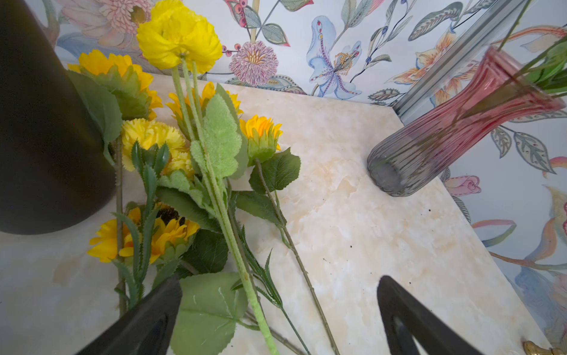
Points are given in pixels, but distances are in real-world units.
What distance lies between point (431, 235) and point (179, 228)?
0.410 m

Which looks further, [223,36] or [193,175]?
[223,36]

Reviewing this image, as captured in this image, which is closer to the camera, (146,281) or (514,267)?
(146,281)

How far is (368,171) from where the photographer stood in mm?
388

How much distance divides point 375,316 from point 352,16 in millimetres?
436

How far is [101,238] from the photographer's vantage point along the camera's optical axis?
0.498 feet

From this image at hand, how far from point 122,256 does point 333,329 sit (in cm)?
21.7

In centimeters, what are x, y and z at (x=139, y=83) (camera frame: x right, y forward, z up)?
(-15.5, 21.4, 9.5)

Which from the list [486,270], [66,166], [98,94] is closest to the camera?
[66,166]

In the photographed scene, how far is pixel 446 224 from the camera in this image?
402 millimetres

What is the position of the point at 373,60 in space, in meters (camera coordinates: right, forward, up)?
(0.199, 0.446, 0.241)

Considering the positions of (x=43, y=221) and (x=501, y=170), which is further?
(x=501, y=170)

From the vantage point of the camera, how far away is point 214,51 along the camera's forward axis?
181mm

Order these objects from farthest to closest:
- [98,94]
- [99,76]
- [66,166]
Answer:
[99,76] → [98,94] → [66,166]

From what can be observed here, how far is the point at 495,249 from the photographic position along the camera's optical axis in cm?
46.3

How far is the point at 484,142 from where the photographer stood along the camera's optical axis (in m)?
0.467

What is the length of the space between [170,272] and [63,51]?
13.20 inches

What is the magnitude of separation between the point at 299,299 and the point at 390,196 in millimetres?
252

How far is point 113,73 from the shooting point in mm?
196

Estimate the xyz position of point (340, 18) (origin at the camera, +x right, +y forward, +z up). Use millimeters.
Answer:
(99, 347, 258)

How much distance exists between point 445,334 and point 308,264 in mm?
198

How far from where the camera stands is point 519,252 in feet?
1.415

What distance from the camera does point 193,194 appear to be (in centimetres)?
16.5
